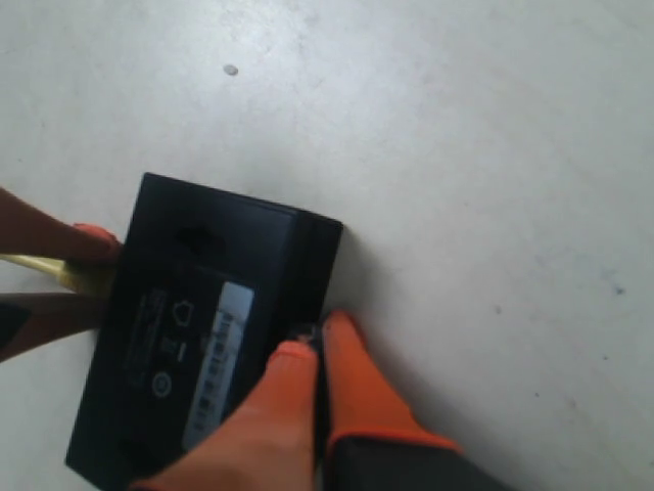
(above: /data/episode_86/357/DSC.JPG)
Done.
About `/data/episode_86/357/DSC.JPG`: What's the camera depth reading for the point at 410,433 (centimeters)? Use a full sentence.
The camera sees the point at 410,433 at a depth of 7.3cm.

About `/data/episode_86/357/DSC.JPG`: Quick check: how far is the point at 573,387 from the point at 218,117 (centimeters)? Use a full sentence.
distance from the point at 573,387 to the point at 218,117 is roughly 12.3cm

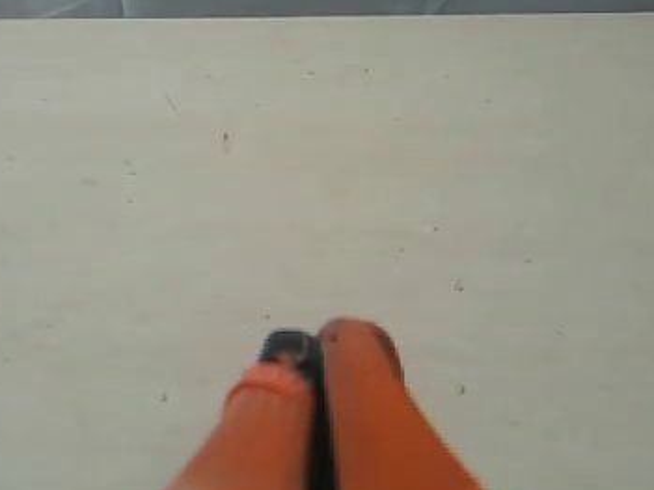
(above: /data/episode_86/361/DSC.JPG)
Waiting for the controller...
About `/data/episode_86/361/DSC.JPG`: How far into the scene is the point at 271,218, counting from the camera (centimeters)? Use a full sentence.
The picture puts the point at 271,218 at a depth of 47.1cm.

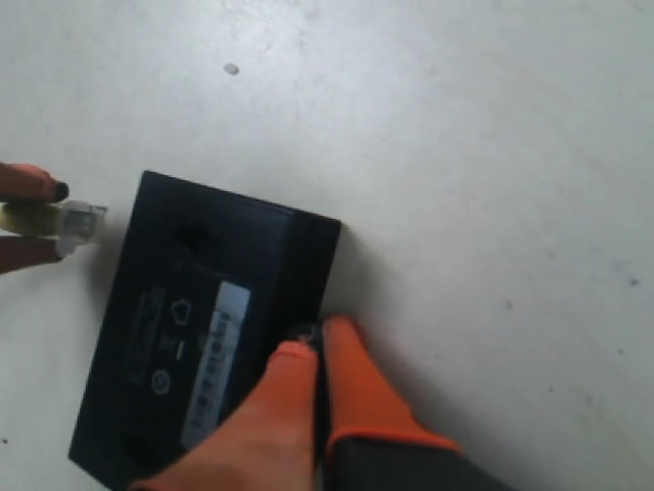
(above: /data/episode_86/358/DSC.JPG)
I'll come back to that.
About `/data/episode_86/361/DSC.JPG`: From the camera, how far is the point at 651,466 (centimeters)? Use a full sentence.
The distance between the lens and the point at 651,466 is 34.3cm.

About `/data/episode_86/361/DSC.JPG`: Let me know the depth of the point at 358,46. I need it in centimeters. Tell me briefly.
The scene depth at the point at 358,46 is 63.2cm.

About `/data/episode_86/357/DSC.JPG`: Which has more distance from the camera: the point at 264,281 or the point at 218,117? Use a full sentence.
Looking at the point at 218,117 and the point at 264,281, the one further back is the point at 218,117.

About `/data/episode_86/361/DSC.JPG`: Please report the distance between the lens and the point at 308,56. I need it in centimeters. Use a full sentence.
The point at 308,56 has a depth from the camera of 62.1cm.

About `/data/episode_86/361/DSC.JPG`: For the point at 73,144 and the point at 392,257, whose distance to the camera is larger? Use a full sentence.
Between the point at 73,144 and the point at 392,257, the more distant from the lens is the point at 73,144.

